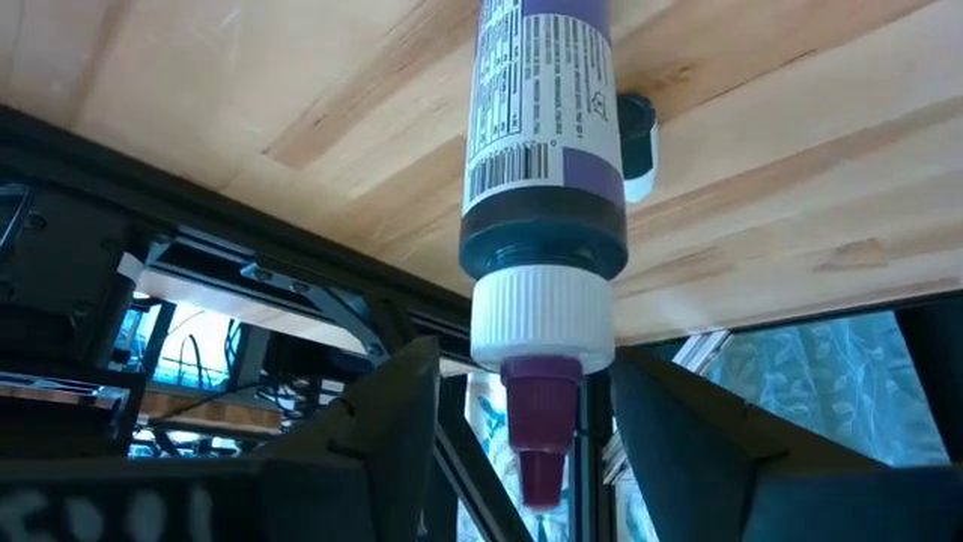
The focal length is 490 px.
Wrist camera view: which way, up or down, to aim the gripper at the finger-length purple food coloring bottle at [543, 136]?
Answer: Up.
Depth to the finger-length purple food coloring bottle at [543, 136], please.
Answer: 3.7 in.
